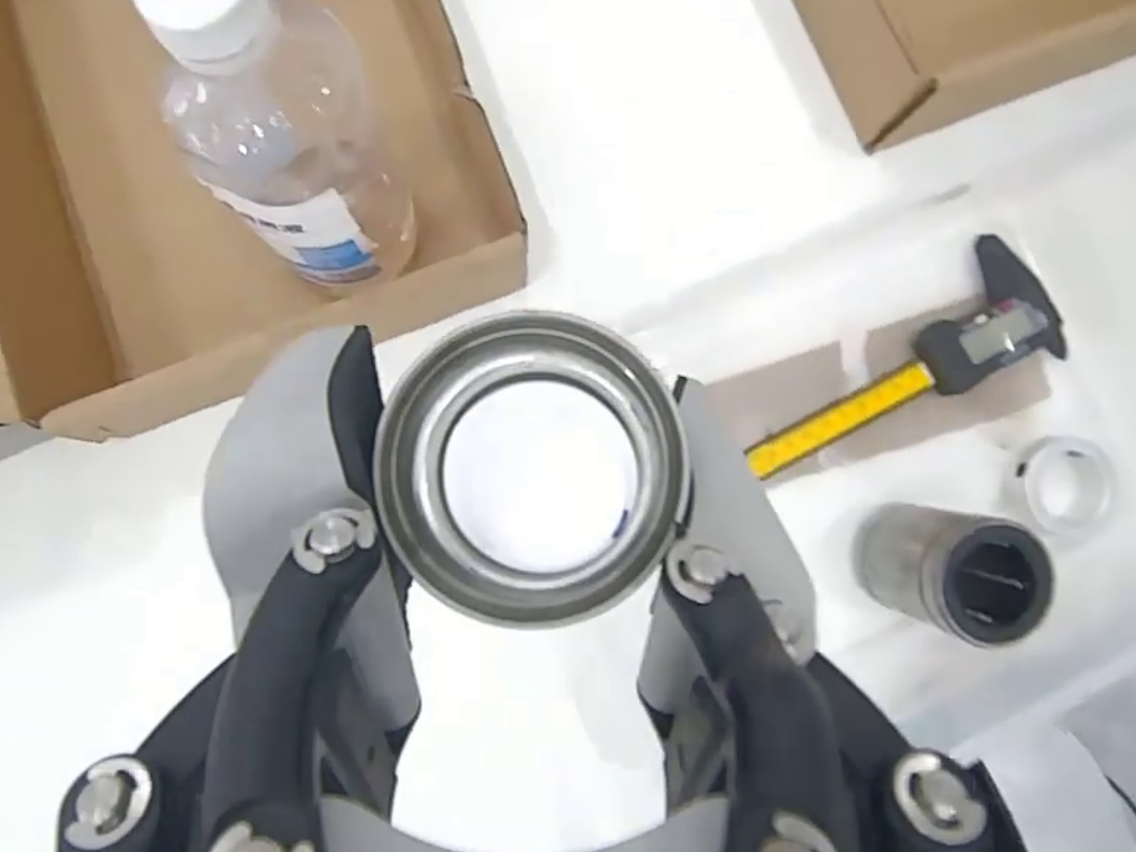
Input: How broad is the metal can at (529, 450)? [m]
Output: 0.046 metres, roughly.
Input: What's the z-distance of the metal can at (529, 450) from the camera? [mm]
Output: Its depth is about 104 millimetres.
